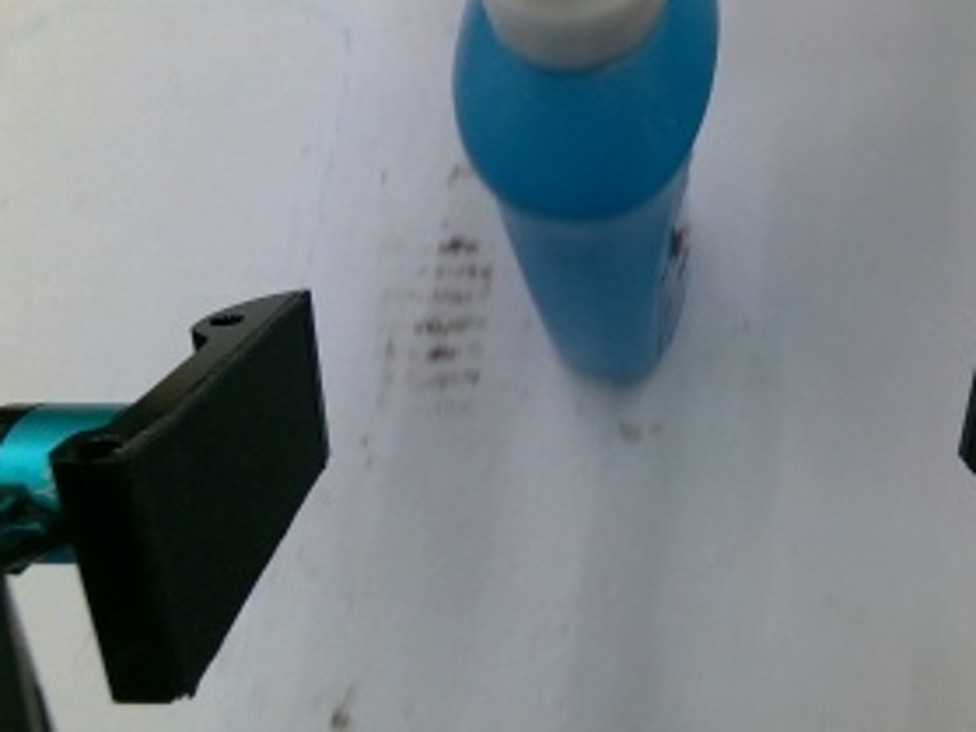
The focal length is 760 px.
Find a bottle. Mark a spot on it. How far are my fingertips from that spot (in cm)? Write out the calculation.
Where the fingertips would meet: pixel (642, 362), depth ≈ 11.4 cm
Bottle: pixel (585, 57), depth ≈ 12.7 cm
Forward = object depth - fingertip depth = 12.7 - 11.4 = 1.3 cm
Right of the fingertips ≈ -0.8 cm
Down from the fingertips ≈ -5.0 cm
Straight-line distance = sqrt(forward^2 + right^2 + down^2) = sqrt(1.3^2 + (-0.8)^2 + (-5.0)^2) = 5.2 cm
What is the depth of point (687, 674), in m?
0.26
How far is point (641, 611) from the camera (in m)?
0.27
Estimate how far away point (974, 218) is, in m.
0.30
